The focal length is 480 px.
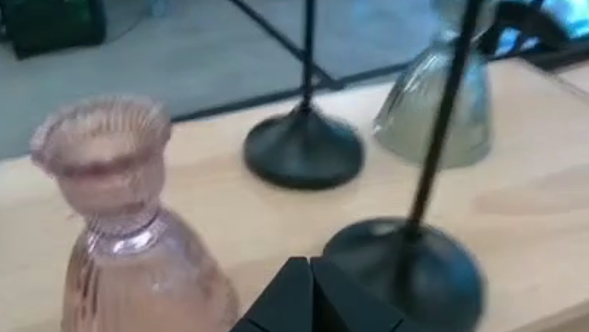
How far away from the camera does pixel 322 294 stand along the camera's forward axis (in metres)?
0.084

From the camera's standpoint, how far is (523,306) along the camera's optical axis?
0.202m

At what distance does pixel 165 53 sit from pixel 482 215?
2505 mm

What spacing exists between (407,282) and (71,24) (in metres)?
2.736

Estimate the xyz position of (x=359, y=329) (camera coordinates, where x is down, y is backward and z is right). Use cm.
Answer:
(2.4, -7.0, 1.0)

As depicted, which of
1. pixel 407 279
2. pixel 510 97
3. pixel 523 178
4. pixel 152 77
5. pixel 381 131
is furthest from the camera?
pixel 152 77

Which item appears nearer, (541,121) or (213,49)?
(541,121)

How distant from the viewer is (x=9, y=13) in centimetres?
233.4

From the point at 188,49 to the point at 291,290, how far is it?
2.655m

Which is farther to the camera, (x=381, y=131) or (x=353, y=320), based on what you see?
(x=381, y=131)

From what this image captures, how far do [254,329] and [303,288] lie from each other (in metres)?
0.019

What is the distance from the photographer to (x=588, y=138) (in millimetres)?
301

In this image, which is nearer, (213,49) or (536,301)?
(536,301)

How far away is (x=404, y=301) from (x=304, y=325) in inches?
4.88

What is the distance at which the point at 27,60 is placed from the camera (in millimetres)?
2454

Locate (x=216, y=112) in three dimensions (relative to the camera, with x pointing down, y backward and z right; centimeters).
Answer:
(-23.2, -208.9, -34.2)

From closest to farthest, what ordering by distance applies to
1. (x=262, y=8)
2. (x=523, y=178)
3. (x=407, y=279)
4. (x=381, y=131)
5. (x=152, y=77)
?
(x=407, y=279), (x=523, y=178), (x=381, y=131), (x=152, y=77), (x=262, y=8)

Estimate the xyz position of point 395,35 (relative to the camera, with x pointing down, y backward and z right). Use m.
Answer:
(-0.707, -2.693, 0.551)

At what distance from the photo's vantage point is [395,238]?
200 millimetres

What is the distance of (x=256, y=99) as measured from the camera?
2185mm

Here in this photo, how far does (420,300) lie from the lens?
18.5 centimetres

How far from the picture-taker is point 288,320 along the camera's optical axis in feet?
0.236

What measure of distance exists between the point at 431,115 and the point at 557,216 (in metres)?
0.083
